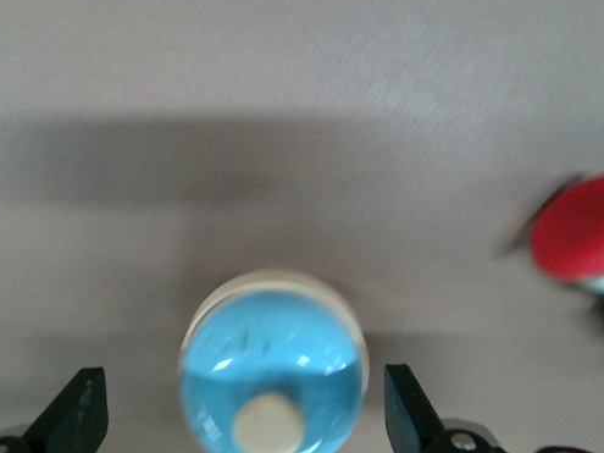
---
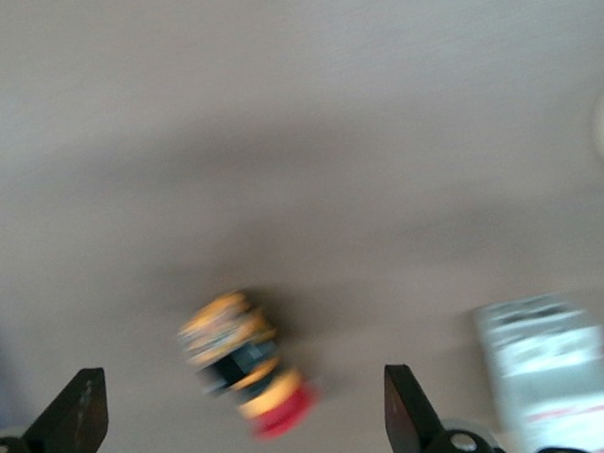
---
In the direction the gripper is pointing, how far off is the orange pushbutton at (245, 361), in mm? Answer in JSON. {"value_mm": 82}
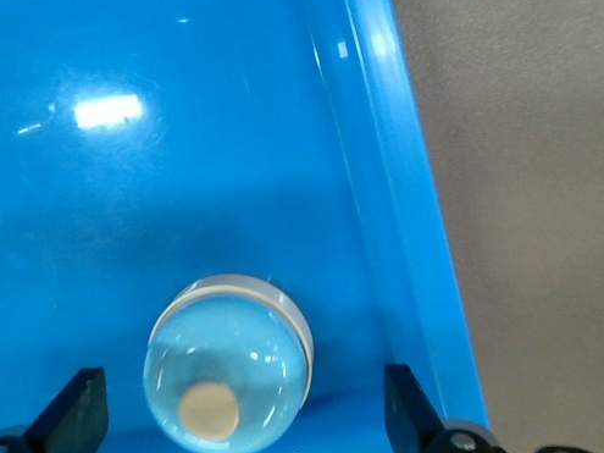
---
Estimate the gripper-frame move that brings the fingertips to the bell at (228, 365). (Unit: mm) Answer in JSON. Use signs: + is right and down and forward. {"right_mm": -5, "down_mm": -7, "forward_mm": -7}
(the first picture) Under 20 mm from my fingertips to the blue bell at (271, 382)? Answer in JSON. {"value": false}
